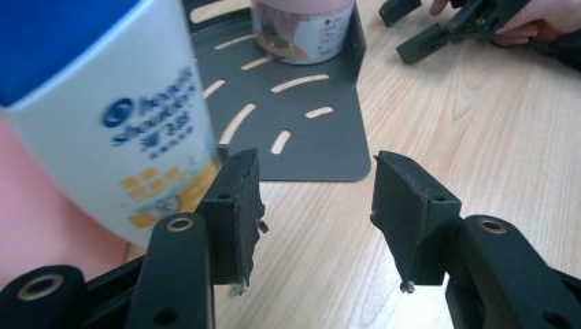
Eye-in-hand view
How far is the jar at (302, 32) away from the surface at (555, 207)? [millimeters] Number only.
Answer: 232
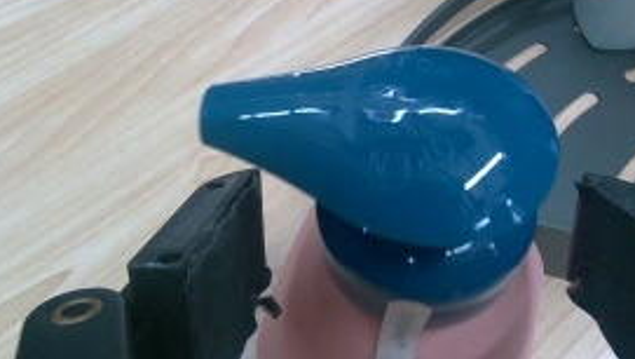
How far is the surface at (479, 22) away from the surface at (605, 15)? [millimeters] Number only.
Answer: 63
